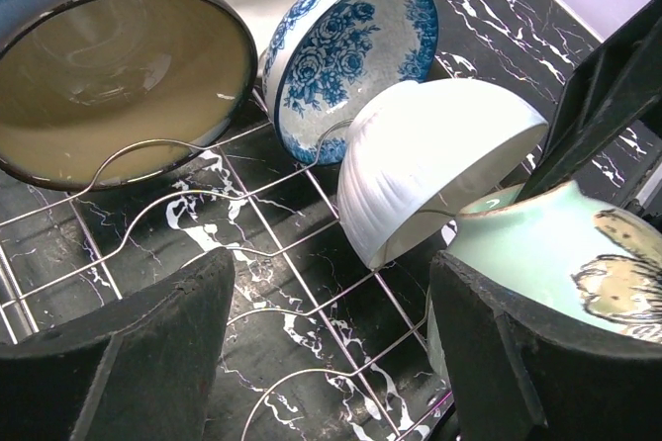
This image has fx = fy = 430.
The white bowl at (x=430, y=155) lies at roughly 18.2 cm from the camera.
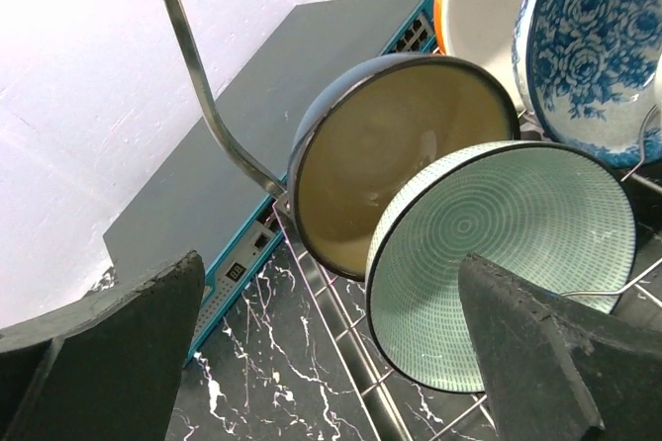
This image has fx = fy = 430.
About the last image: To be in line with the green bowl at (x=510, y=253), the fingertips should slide 7.9 cm to the right.
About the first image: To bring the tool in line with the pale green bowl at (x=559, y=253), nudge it right.
